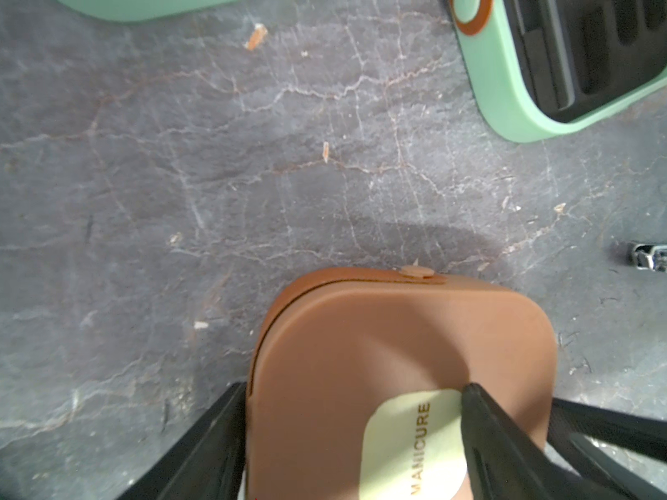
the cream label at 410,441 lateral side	Right.
